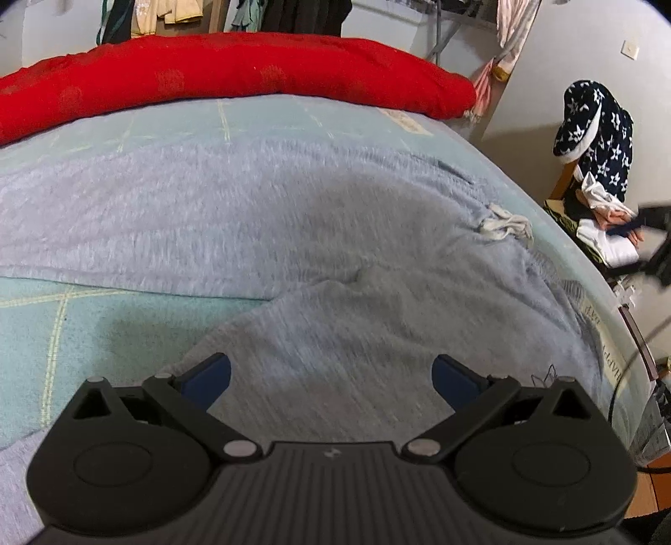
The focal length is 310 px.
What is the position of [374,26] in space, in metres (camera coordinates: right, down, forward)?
(0.303, -1.965, 1.780)

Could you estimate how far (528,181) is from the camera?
4.404ft

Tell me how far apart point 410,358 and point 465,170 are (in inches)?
16.92

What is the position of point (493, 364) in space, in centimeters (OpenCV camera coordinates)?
(11.9, 6.2, 20.7)

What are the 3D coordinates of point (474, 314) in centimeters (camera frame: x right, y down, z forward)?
(11.4, 2.7, 23.6)

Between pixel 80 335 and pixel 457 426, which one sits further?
pixel 80 335

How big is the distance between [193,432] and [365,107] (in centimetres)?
69.4

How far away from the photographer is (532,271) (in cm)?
29.4

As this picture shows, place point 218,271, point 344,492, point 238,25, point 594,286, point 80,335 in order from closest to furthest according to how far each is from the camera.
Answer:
1. point 344,492
2. point 80,335
3. point 218,271
4. point 594,286
5. point 238,25

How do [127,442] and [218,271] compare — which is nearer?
[127,442]

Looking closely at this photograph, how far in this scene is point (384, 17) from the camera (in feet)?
5.693

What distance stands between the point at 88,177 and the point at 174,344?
10.00 inches

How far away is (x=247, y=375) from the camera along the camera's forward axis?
0.163 metres

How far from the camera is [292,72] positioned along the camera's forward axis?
1.675 ft

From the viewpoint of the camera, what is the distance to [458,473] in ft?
0.168

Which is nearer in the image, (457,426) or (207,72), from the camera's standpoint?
(457,426)

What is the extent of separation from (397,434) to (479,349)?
0.098 meters

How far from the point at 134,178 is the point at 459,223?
37.5 cm

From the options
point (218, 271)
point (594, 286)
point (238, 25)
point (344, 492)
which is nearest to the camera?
point (344, 492)

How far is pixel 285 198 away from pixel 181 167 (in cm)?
12.8

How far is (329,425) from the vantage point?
0.156 metres

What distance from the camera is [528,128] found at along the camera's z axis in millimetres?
1270

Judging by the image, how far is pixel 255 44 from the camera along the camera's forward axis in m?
0.487
